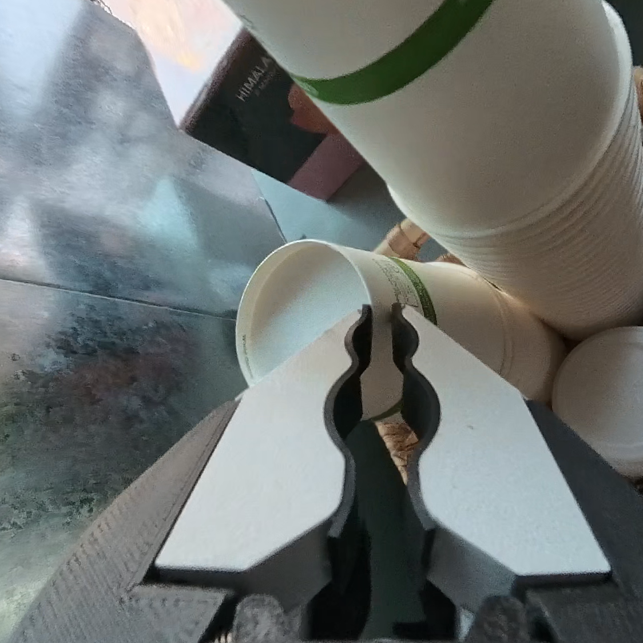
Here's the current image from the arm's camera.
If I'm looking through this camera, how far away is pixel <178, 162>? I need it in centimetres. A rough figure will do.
71 centimetres from the camera.
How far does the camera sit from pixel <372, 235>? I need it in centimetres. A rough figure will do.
Close to 52 centimetres.
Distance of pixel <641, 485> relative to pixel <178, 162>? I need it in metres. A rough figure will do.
Around 0.68 metres, point to point.
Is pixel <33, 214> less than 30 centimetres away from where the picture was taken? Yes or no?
No
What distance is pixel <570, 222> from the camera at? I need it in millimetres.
Pixel <570, 222> sits about 151 millimetres away.
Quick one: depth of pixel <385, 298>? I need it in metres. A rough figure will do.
0.15 metres or so.
